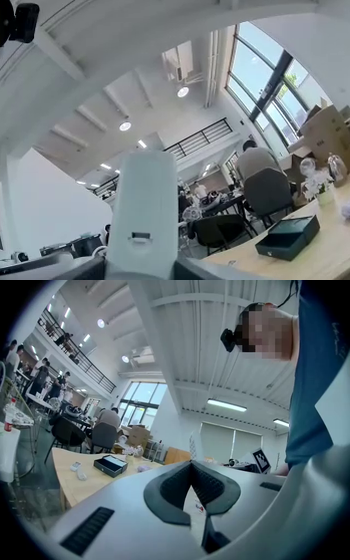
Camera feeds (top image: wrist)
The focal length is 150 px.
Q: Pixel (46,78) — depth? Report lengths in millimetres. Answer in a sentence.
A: Pixel (46,78) has a depth from the camera of 1360 millimetres.
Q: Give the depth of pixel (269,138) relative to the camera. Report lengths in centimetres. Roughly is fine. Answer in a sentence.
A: Pixel (269,138) lies at roughly 557 centimetres from the camera.
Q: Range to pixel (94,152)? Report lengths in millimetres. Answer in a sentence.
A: The range from the camera to pixel (94,152) is 7087 millimetres.
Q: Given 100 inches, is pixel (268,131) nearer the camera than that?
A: No.
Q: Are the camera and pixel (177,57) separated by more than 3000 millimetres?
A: Yes.
